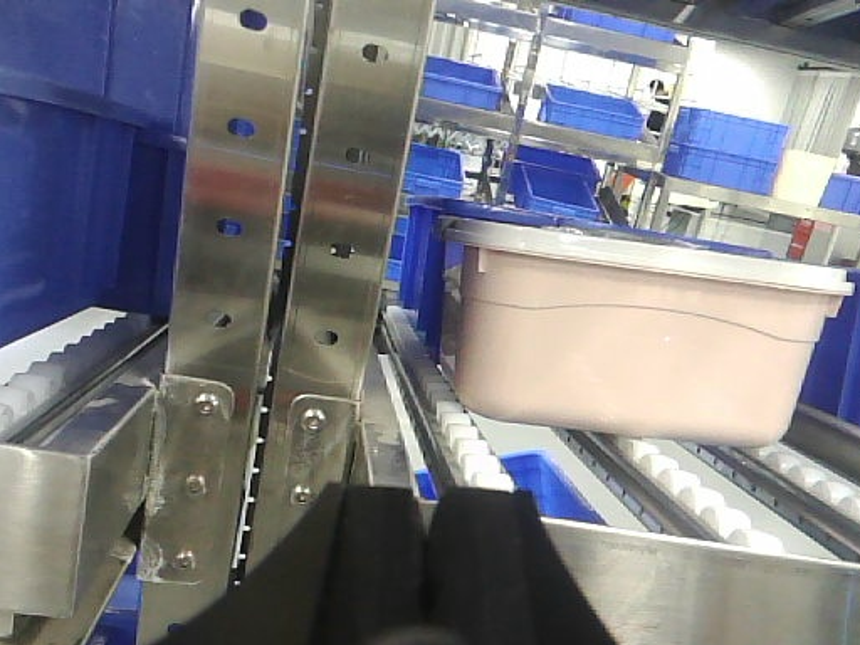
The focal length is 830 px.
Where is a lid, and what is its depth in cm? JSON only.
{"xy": [556, 244], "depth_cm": 59.1}
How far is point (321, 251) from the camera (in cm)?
43.2
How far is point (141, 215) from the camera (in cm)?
69.6
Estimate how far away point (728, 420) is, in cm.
67.0
